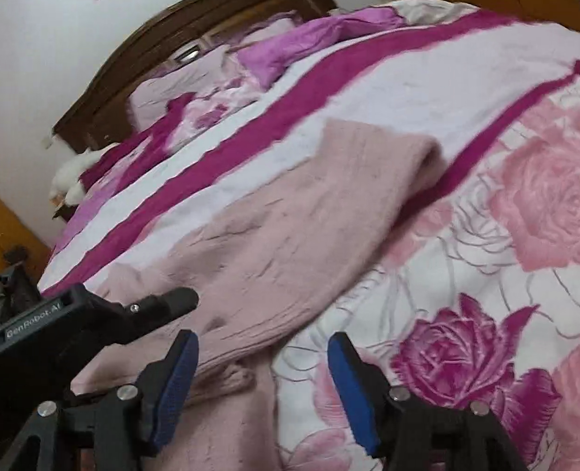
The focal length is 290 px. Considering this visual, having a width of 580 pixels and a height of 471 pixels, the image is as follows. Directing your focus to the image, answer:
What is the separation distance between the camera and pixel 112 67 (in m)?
1.309

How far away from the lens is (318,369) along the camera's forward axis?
150 millimetres

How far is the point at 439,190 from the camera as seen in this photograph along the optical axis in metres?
0.178

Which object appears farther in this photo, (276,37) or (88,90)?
(88,90)

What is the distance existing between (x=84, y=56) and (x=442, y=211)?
2.107m

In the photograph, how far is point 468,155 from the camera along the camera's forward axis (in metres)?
0.165

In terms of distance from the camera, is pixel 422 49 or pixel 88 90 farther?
pixel 88 90

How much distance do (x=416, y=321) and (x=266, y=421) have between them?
101mm

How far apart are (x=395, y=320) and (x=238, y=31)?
1782 mm

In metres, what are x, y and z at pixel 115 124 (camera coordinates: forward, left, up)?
(1.478, 1.080, 0.745)

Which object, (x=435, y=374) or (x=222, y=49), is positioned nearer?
(x=435, y=374)

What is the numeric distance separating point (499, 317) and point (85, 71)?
2.161 metres

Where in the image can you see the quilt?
(530, 206)

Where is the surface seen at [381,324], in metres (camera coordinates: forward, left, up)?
(0.147, -0.052, -0.048)

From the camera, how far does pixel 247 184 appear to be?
0.314m

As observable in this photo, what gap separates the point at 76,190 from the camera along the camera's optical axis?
140.6 cm

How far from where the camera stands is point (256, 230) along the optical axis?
0.837 feet

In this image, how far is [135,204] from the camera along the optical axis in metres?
0.553
